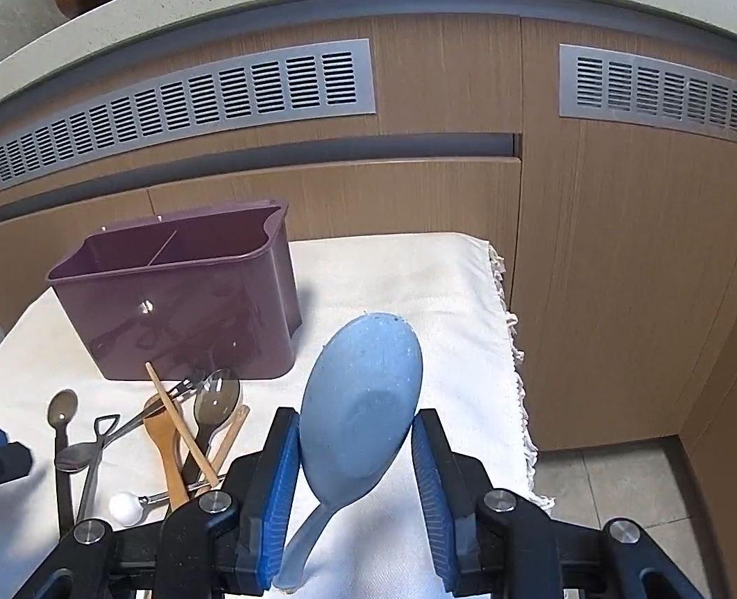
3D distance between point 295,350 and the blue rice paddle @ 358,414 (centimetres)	23.2
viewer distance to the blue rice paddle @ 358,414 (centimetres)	10.5
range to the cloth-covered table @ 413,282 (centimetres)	38.2
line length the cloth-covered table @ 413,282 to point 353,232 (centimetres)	13.2
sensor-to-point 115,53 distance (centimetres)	37.1
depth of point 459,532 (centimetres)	6.7
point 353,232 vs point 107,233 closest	point 107,233
